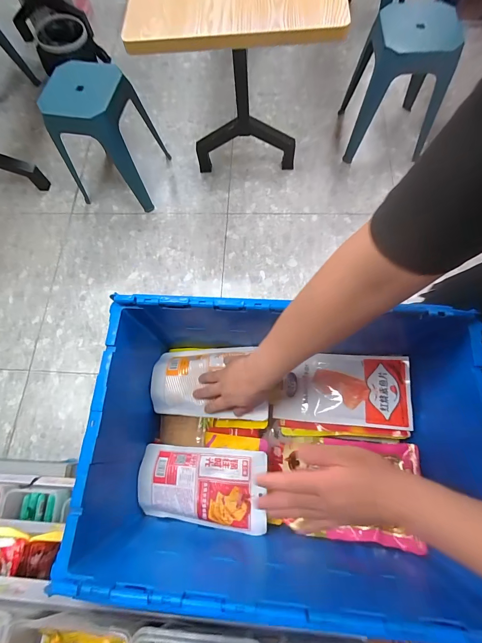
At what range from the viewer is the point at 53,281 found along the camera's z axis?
136.1 cm

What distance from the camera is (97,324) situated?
4.283ft

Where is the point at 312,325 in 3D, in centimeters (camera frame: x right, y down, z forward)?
(8.8, 0.5, 38.0)

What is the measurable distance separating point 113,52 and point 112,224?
3.141ft

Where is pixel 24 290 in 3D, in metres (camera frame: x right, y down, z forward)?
(-0.955, -0.137, 1.358)

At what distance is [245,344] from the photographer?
0.66m

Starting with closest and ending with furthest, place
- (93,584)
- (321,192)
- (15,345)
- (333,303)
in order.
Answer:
(333,303) < (93,584) < (15,345) < (321,192)

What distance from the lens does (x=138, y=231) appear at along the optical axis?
4.664ft

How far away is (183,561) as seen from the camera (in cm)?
45.8

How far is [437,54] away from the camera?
1123 millimetres

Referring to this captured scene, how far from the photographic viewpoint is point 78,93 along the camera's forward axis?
111.3 cm

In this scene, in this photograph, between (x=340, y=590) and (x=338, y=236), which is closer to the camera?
(x=340, y=590)

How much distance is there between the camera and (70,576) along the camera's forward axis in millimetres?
397

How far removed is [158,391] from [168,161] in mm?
1284

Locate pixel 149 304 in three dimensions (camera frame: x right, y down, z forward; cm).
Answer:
(-15.1, -2.8, 50.9)

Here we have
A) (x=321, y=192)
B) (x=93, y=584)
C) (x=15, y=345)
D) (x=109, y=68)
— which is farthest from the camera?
(x=321, y=192)

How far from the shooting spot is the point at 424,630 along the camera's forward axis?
0.35 m

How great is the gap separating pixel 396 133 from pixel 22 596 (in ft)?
6.28

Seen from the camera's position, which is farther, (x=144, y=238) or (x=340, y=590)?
(x=144, y=238)

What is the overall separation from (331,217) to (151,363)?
109.2 centimetres

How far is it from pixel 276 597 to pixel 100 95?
4.946 ft

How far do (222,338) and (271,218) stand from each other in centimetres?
92.2

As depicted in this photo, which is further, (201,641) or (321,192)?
(321,192)
